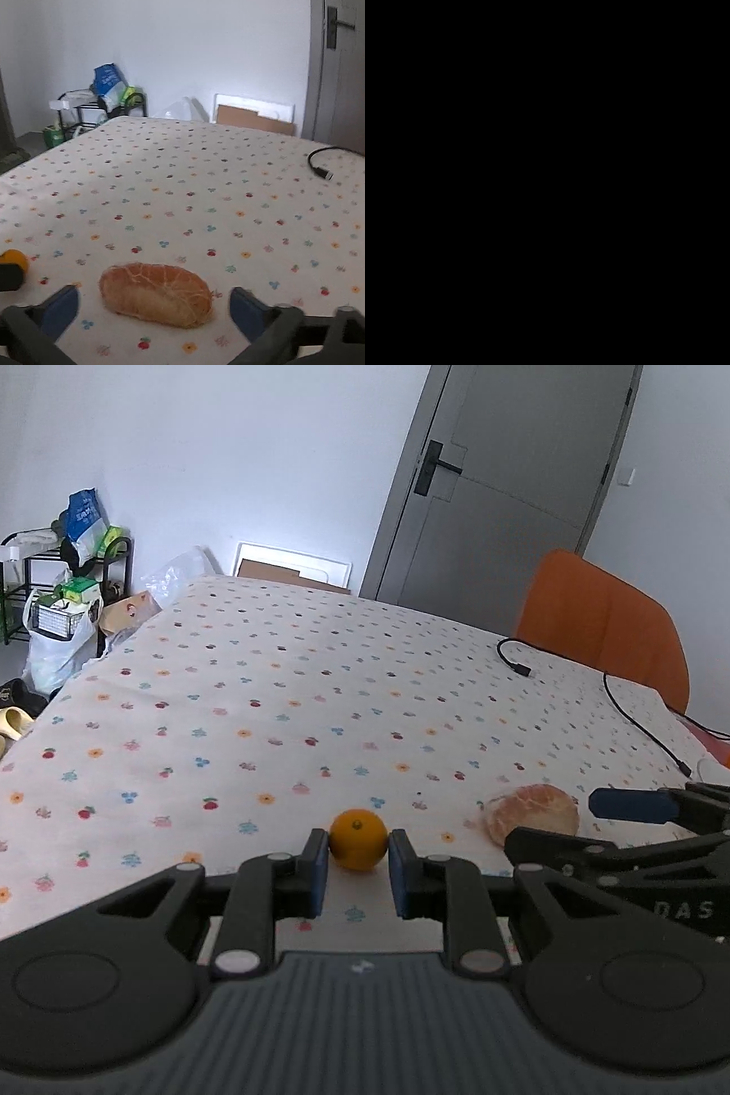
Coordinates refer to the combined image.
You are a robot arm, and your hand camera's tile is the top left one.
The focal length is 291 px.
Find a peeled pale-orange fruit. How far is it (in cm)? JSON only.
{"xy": [155, 293], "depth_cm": 15.9}
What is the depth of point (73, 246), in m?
0.23
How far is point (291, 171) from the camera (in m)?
0.31
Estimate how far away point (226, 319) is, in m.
0.16
